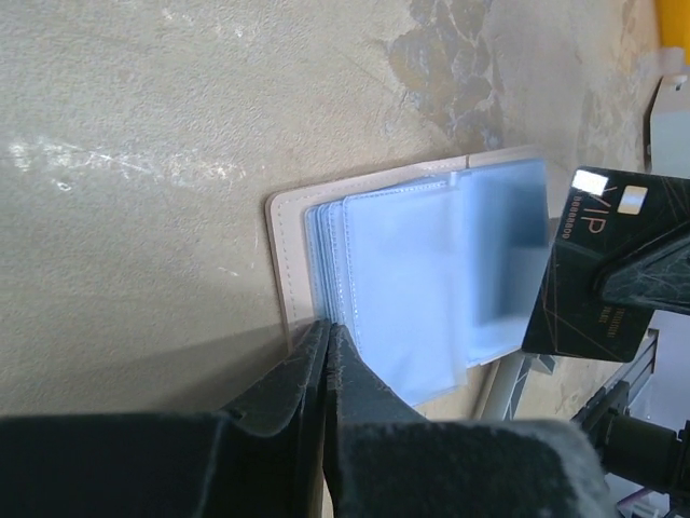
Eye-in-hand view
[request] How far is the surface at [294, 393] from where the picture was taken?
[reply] 3.4 inches
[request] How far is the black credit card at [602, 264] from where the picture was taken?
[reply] 6.9 inches
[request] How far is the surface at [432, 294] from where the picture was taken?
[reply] 6.9 inches
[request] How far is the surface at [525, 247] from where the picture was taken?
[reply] 8.3 inches
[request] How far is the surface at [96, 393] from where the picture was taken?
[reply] 4.1 inches
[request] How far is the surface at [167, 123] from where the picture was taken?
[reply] 4.3 inches
